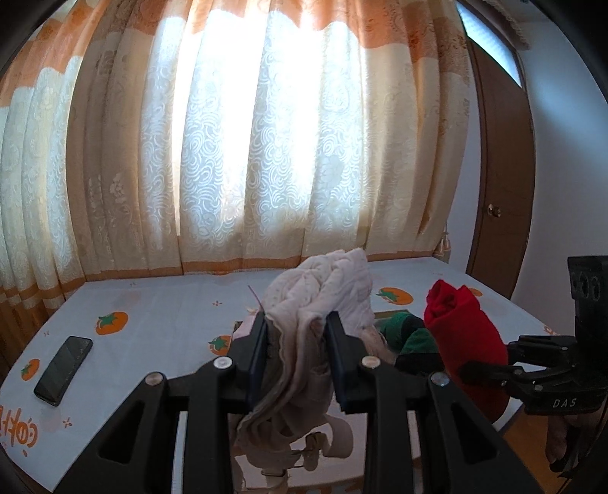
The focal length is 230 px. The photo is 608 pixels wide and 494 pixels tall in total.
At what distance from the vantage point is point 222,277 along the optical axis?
55.7 cm

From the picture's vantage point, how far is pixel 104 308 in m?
0.371

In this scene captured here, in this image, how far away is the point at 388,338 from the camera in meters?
0.315

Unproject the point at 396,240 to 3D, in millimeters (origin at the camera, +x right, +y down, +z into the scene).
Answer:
(303, -60, 663)

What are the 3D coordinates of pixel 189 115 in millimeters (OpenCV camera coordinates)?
(-235, -313, 392)

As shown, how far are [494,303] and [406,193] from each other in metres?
0.390

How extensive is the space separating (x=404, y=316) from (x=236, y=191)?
43.0 centimetres

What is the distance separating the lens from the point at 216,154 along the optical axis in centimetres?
45.2

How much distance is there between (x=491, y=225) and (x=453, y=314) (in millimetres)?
1097

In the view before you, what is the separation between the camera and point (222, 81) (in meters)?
0.380

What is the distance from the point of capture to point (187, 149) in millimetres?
423

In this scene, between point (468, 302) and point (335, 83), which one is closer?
point (468, 302)

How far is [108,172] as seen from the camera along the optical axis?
38.1 centimetres

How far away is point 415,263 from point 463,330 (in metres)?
0.606

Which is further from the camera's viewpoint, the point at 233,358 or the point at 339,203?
the point at 339,203

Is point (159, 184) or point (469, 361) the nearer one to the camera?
point (469, 361)

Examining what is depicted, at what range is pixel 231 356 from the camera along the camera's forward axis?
81mm

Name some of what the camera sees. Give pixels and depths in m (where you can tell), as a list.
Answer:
- phone (64,371)
- pale pink underwear (323,296): 0.112 m
- bed sheet (160,304): 0.419 m
